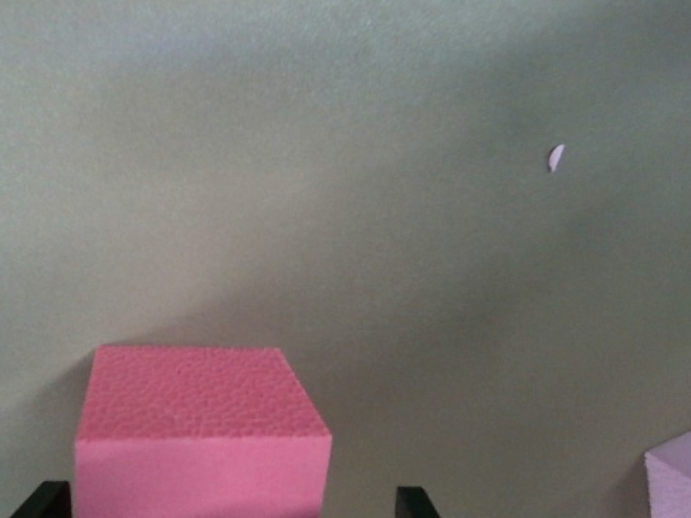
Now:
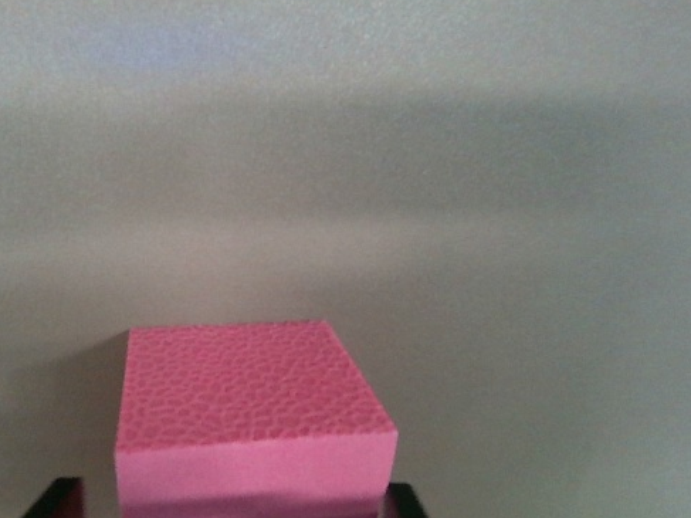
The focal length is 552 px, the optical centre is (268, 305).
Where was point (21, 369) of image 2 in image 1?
[559, 424]
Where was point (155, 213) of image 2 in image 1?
[633, 289]
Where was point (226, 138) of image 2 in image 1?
[672, 223]
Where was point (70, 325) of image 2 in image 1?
[587, 383]
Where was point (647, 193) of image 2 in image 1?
out of view
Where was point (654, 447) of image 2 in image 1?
out of view
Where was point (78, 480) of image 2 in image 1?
on the gripper
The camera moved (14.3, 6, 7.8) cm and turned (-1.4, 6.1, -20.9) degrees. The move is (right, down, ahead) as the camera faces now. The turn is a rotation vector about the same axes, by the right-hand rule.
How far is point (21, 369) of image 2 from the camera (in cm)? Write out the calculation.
Same point in image 1: (559, 424)
Lens distortion: small
With the camera's turn undone = (559, 424) rotated by (1.4, -6.1, 20.9) degrees = (432, 486)
Shift in x = 432 - 21 = 411 px
Pixels from centre = 432 - 268 = 164 px
Depth = (focal length * move right - pixels from centre * move ahead) / shift = (552 * 14.3 - 164 * 7.8) / 411 = (7893.6 - 1279.2) / 411 = 6614.4 / 411 = 16.1 cm
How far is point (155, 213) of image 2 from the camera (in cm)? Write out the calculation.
Same point in image 1: (633, 289)
Lens distortion: small
With the camera's turn undone = (633, 289) rotated by (1.4, -6.1, 20.9) degrees = (540, 390)
Shift in x = 540 - 155 = 385 px
Pixels from centre = 540 - 268 = 272 px
Depth = (focal length * move right - pixels from centre * move ahead) / shift = (552 * 14.3 - 272 * 7.8) / 385 = (7893.6 - 2121.6) / 385 = 5772 / 385 = 15.0 cm
